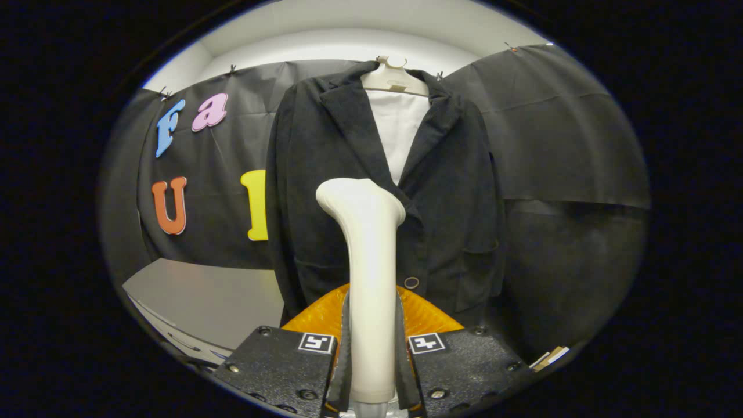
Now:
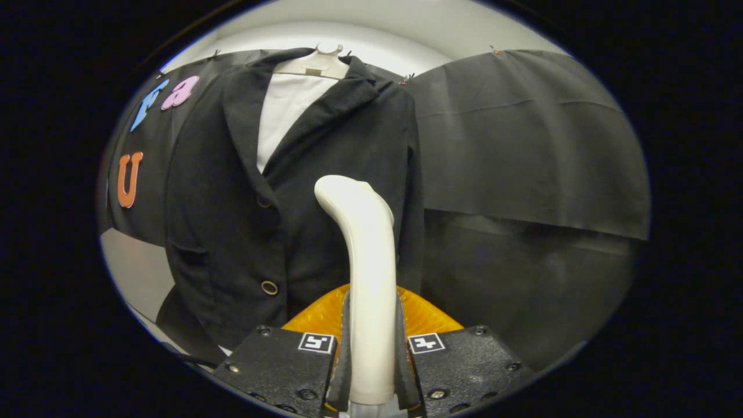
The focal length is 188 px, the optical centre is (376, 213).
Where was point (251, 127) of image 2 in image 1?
[377, 147]
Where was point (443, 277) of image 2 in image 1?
[513, 258]
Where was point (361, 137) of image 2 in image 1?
[463, 150]
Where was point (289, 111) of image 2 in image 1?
[401, 129]
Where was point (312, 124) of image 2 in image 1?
[432, 143]
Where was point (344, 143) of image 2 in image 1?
[454, 155]
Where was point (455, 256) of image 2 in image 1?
[521, 238]
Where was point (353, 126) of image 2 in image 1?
[456, 141]
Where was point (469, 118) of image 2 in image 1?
[511, 115]
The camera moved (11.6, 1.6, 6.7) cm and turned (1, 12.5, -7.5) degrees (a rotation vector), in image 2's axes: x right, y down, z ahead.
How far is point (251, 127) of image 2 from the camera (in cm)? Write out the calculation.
Same point in image 1: (377, 147)
Lens distortion: too large to triangulate
Depth by eye ≈ 16.7 cm
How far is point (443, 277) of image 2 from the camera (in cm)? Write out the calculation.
Same point in image 1: (513, 258)
Lens distortion: too large to triangulate
Depth by eye ≈ 48.7 cm
